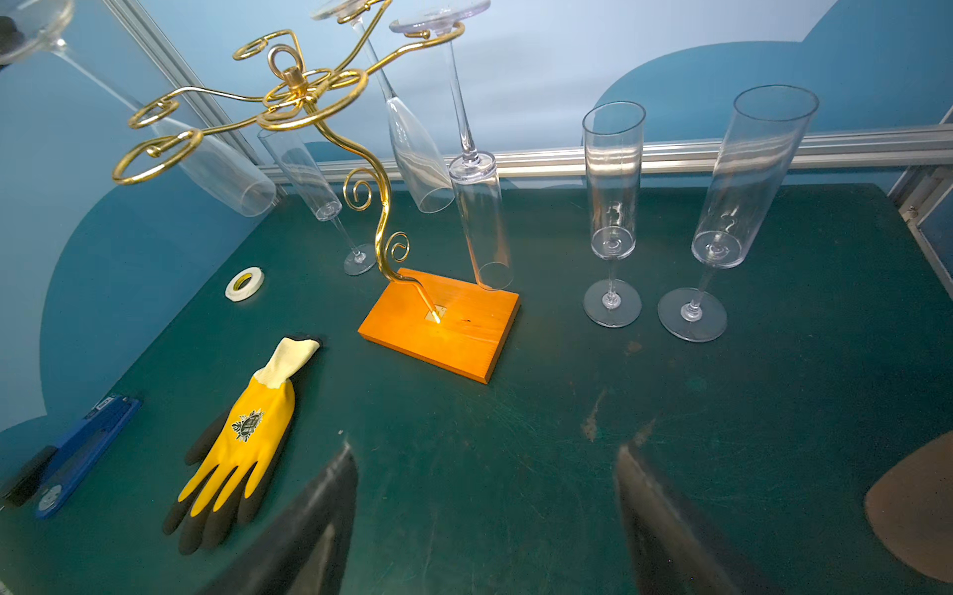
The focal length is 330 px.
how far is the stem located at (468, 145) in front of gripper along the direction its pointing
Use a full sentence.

In the gripper's forward direction, the gap from the tips to the stem located at (468, 145) measures 25.4 cm.

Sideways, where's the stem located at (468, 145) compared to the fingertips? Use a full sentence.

The TCP must translate sideways to align with the stem located at (468, 145), by 1.1 cm to the left.

